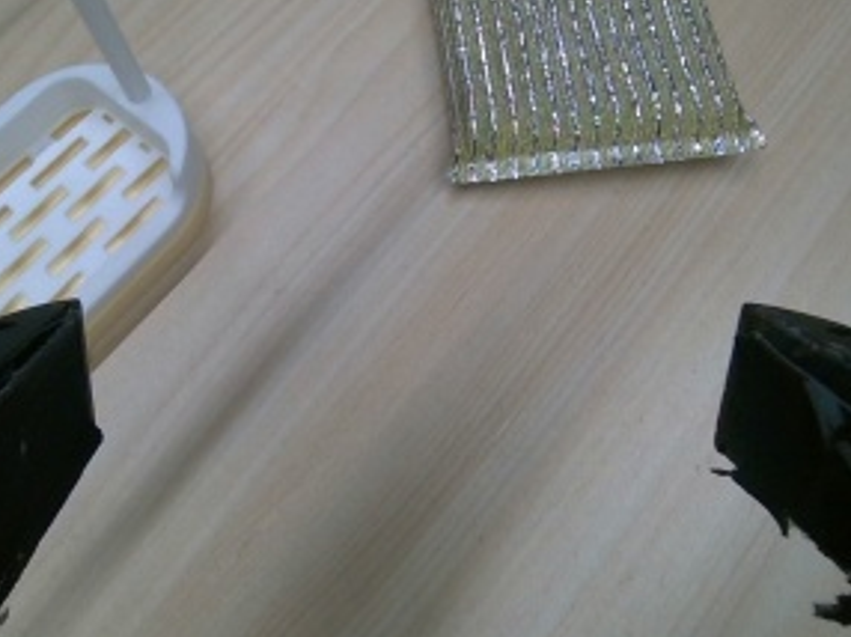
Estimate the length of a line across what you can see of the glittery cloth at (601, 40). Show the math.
Real span ≈ 9.3 cm
Edges: (443, 58), (713, 28)
Span in pixels = √((713 - 443)² + (58 - 28)²) = 272 px
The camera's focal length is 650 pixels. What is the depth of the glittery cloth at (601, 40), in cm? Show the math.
Distance = focal length × real span / span in pixels = 650 × 9.3 / 272 = 22.2 cm
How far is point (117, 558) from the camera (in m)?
0.176
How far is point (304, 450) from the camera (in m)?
0.183
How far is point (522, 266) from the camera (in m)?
0.199
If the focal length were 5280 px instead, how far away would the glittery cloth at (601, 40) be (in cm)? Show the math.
Distance = focal length × real span / span in pixels = 5280 × 9.3 / 272 = 180.5 cm
